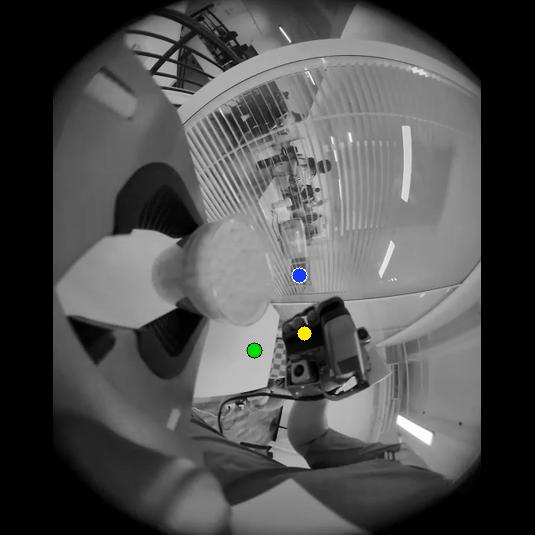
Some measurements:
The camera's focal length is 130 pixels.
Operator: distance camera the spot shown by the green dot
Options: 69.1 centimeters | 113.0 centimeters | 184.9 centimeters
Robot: 69.1 centimeters
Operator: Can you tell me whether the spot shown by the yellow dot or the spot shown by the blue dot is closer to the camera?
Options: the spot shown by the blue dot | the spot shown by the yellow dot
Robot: the spot shown by the yellow dot
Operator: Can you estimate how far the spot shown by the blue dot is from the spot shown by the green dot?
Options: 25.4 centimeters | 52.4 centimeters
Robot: 52.4 centimeters
